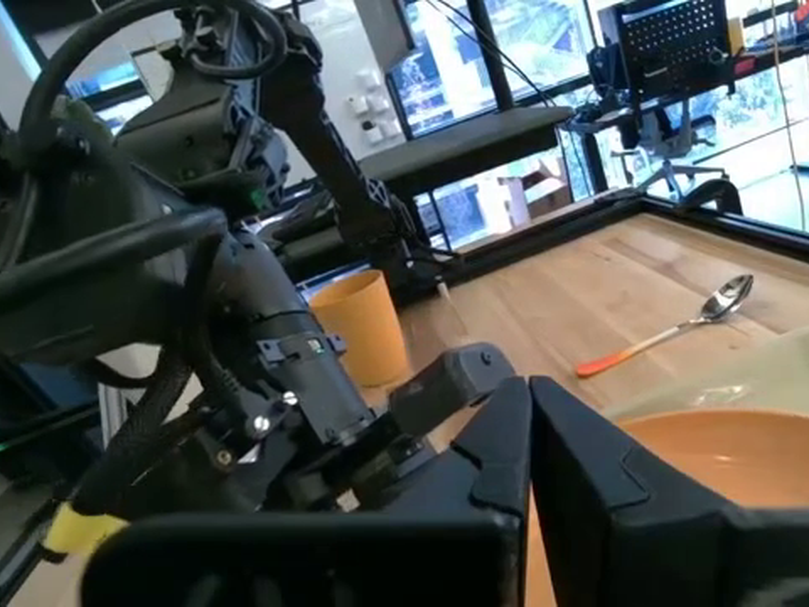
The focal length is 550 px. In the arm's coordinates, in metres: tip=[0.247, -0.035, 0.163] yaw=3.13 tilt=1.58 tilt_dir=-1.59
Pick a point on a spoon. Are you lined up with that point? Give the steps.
Spoon: at (723, 304)
Going straight down, the gripper lands: below the picture
Error right in the picture ≈ 0.158 m
Error up in the picture ≈ 0.352 m
Picture right, in the arm's axes = (cos(yaw), sin(yaw)) = (cos(3.13), sin(3.13)) = (-1.000, 0.012)
Picture up, in the arm's axes = (-sin(yaw), cos(yaw)) = (-0.012, -1.000)
Move = error right · picture right + error up · picture up = 0.158 · (-1.000, 0.012) + 0.352 · (-0.012, -1.000) = (-0.162, -0.350) m
New position = tip + move = (0.247, -0.035) + (-0.162, -0.350) = (0.085, -0.385) m
Distance to move = √((-0.162)² + (-0.350)²) = 0.386 m
Lined up (within 0.02 m)? 0.386 ≥ 0.02, so no
